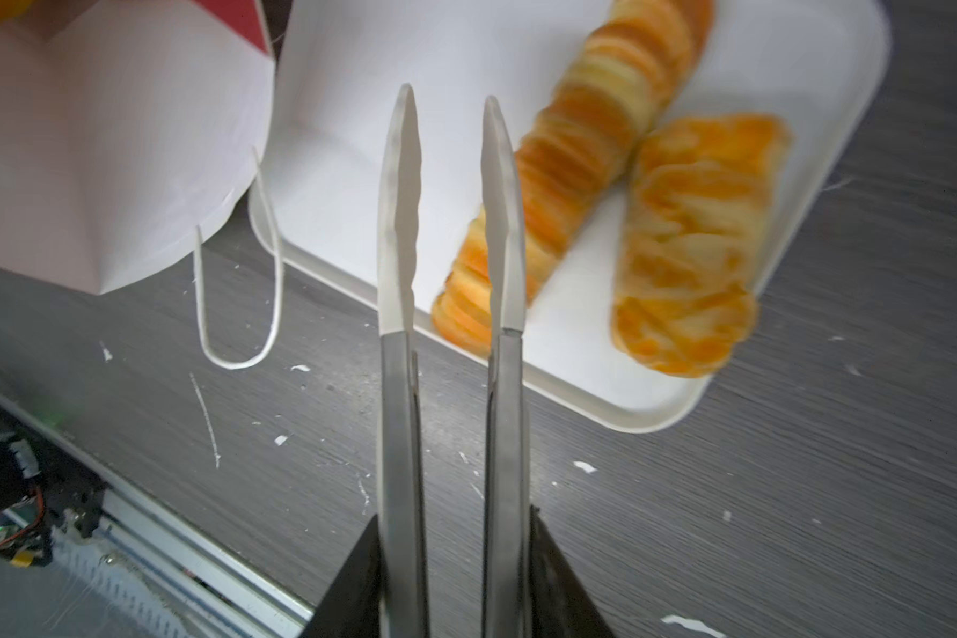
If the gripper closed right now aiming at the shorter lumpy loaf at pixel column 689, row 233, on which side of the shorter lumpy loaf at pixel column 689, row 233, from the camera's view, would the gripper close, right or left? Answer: left
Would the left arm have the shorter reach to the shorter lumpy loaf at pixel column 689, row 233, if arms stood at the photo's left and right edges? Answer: no
